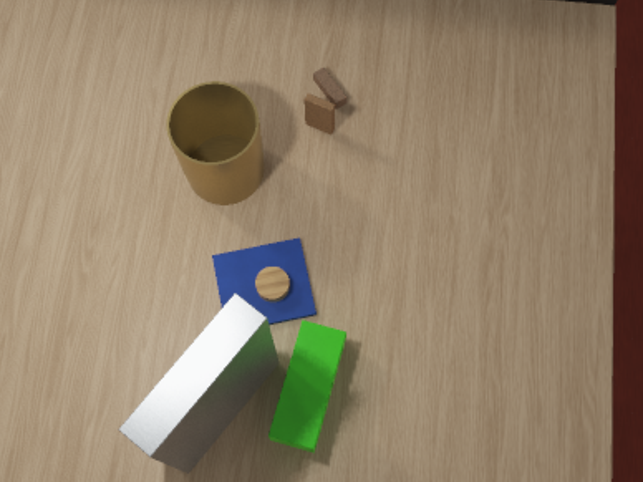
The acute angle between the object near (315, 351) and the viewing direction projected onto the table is 16 degrees.
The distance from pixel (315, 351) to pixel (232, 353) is 214 millimeters.
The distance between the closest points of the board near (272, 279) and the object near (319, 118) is 159 millimeters.
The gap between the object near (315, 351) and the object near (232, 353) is 17 millimeters.
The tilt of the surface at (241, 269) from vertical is 90 degrees.
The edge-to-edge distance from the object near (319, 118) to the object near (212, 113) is 73 millimeters.
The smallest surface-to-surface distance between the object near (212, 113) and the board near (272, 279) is 68 millimeters.
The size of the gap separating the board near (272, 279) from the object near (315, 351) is 14 millimeters.
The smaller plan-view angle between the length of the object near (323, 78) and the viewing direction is 34 degrees.
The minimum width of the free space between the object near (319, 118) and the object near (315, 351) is 278 millimeters.
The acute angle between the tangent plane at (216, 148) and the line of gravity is 89 degrees.
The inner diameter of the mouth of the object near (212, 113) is 106 millimeters.
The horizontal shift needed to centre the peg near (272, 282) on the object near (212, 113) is 184 millimeters.
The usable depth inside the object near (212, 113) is 137 millimeters.
